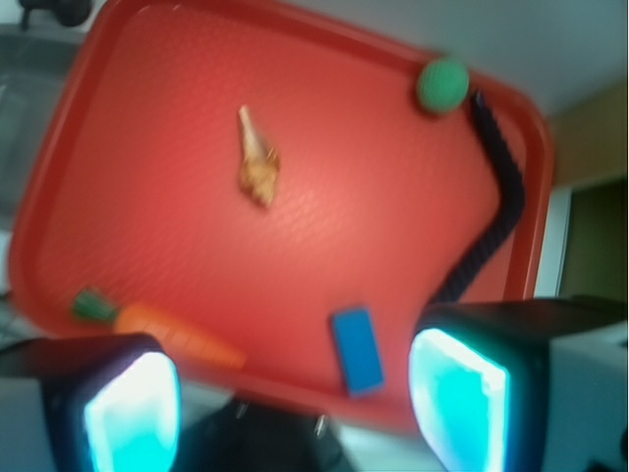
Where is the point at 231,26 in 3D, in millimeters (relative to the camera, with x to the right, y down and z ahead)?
(-56, -178, 259)

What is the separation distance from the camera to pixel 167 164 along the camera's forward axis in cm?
24.6

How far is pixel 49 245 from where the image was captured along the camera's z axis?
0.231 meters

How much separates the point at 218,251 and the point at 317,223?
0.080 metres

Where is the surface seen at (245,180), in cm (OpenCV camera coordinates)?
(-3.8, -4.3, 22.9)

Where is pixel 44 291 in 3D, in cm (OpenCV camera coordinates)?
(-18.8, 3.8, 22.7)

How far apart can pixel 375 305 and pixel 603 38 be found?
26.4 centimetres

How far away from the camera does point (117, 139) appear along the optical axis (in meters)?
0.242

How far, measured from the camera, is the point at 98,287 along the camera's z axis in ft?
0.764

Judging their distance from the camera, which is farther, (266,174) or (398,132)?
(398,132)

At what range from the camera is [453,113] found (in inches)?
11.02

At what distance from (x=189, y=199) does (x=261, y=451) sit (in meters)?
0.188

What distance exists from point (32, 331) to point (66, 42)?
232 millimetres

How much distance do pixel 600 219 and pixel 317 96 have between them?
0.271 meters

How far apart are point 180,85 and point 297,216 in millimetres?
140

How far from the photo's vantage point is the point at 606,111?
230 mm

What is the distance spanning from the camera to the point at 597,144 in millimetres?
238

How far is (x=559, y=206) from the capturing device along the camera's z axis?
0.291 metres

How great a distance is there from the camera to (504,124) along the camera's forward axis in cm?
28.4

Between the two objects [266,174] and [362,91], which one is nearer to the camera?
[266,174]
